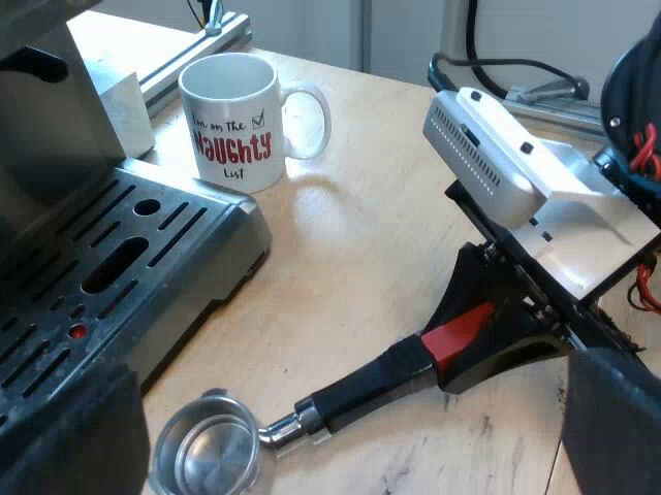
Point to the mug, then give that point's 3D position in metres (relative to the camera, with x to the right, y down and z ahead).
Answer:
(233, 125), at (-0.085, -0.112, 0.507)

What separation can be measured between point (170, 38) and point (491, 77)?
35.45 inches

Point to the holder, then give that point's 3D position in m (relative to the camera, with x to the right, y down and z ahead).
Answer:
(362, 388), at (0.013, 0.070, 0.348)

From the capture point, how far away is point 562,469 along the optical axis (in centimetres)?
36.9

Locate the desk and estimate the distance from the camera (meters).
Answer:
(372, 248), 0.506 meters

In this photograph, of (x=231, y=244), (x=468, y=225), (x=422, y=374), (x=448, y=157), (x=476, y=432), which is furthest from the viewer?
(x=468, y=225)

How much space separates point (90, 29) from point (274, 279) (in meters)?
0.516

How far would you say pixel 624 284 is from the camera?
0.472 metres

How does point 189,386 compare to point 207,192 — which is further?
point 207,192

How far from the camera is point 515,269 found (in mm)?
328

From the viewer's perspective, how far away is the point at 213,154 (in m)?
0.532

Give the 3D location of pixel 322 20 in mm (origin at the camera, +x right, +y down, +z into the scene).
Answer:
(-37, -564, 1459)

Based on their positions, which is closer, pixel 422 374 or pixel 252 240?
pixel 422 374

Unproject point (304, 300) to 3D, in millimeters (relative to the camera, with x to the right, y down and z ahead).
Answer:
(-26, 28, 466)

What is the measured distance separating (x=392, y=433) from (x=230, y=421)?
0.332ft

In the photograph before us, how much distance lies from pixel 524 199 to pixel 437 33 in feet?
3.970

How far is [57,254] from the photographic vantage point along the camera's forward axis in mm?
424

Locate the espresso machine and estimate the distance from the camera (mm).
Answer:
(113, 257), 423 mm

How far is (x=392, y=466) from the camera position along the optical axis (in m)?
0.372

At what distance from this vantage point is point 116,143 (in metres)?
0.496

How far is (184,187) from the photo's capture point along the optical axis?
1.564 ft
